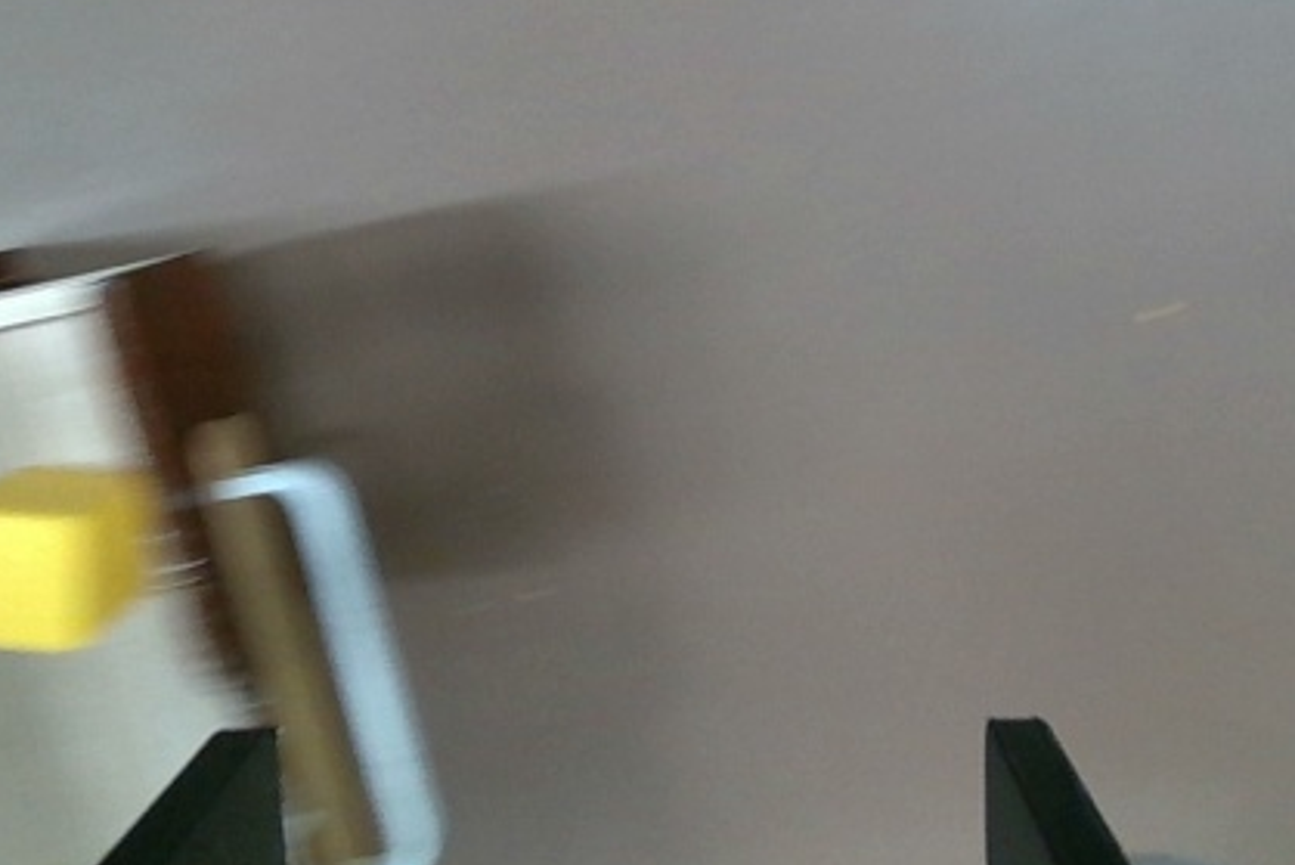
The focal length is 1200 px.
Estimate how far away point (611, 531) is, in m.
0.57
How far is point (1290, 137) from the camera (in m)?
0.51
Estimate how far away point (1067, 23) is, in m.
0.50
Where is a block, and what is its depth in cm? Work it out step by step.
Position in the image: (35, 556)
Edges: (41, 466), (41, 652)
Apparent size = 652 - 466 = 186 px
Actual size ~ 6.8 cm
Distance from the camera = focal length * actual size / apparent size = 1200 * 6.8 / 186 = 43.9 cm
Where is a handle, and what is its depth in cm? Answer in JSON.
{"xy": [351, 661], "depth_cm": 42.7}
